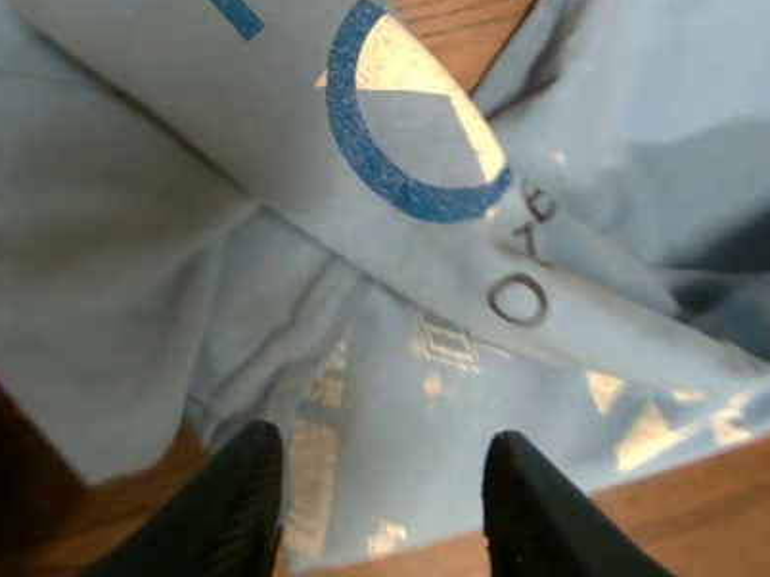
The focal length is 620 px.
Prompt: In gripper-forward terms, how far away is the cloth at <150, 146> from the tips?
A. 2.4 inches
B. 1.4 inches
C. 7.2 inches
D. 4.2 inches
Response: D.

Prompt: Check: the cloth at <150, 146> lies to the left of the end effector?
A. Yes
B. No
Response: A.

